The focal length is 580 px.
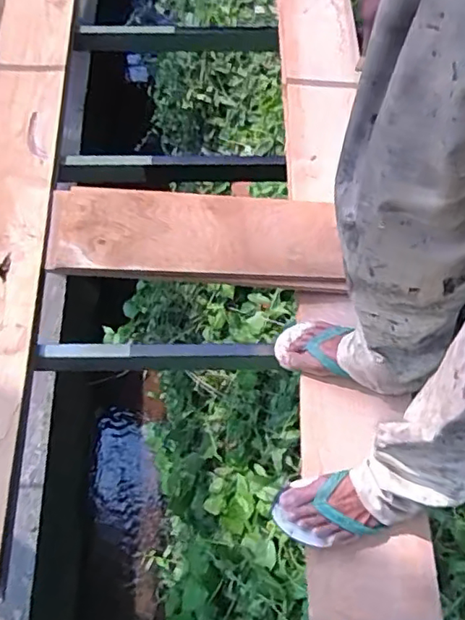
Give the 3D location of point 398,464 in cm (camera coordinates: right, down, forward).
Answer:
(22.5, 21.1, 77.9)

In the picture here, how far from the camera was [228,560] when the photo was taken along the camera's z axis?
128.2 centimetres

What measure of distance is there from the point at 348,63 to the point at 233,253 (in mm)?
779

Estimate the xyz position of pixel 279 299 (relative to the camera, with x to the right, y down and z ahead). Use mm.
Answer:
(118, -26, 1466)

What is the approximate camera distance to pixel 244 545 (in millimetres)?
1288

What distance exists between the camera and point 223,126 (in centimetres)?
214.1

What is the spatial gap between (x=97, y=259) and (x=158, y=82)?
1.94 meters

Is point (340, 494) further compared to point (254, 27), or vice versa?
point (254, 27)

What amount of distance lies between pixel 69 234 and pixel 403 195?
1.949 feet

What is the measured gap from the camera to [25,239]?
118.9 centimetres

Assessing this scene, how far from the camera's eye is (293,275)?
3.578ft

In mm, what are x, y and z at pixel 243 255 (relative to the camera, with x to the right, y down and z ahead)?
(20, -100, 1087)

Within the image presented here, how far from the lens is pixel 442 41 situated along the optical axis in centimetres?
53.2

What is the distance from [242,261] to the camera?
1.08 meters

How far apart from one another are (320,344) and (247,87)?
52.51 inches

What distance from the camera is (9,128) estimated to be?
1378 mm

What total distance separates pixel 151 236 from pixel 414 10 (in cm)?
59.2

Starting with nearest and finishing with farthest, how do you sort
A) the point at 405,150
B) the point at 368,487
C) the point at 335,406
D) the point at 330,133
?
the point at 405,150, the point at 368,487, the point at 335,406, the point at 330,133

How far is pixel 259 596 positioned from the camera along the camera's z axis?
1.21 m

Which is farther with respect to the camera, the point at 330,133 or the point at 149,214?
the point at 330,133

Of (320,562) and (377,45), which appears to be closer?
(377,45)

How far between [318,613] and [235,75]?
1.82 m

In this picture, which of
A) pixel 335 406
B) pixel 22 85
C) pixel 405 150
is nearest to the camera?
pixel 405 150
